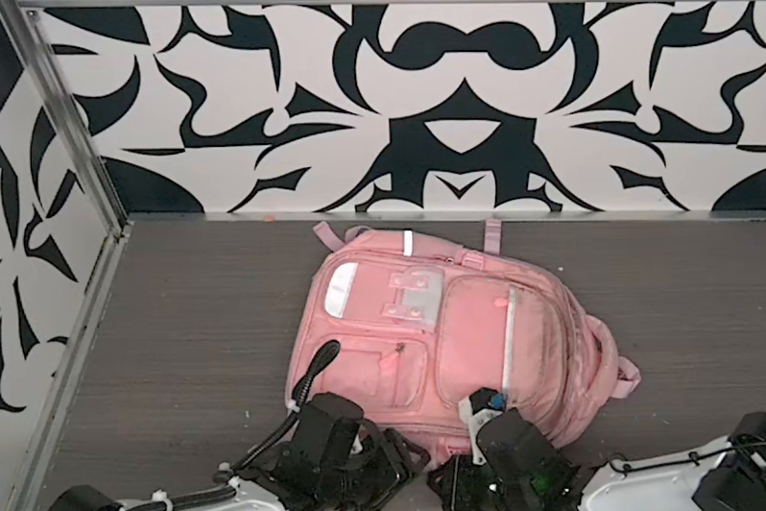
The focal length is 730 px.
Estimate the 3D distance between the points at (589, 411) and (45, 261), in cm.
81.9
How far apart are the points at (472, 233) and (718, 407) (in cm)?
46.2
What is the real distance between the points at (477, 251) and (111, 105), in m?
0.609
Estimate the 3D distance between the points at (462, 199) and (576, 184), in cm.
19.8
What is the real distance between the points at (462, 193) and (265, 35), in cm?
41.6
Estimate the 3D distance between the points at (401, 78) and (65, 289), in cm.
62.9
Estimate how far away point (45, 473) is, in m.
0.975
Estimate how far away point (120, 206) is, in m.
1.262
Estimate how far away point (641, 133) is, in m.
1.178
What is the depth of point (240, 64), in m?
1.064
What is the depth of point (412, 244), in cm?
113.2
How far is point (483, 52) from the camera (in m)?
1.062
